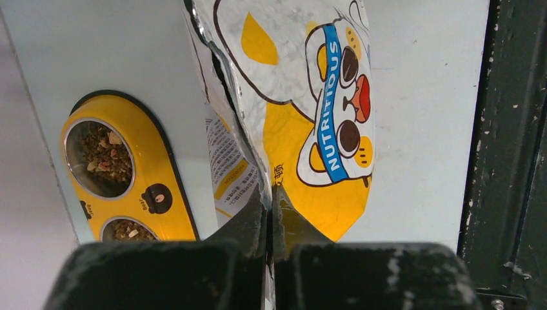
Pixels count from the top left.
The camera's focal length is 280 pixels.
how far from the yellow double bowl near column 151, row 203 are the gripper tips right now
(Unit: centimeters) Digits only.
35.8
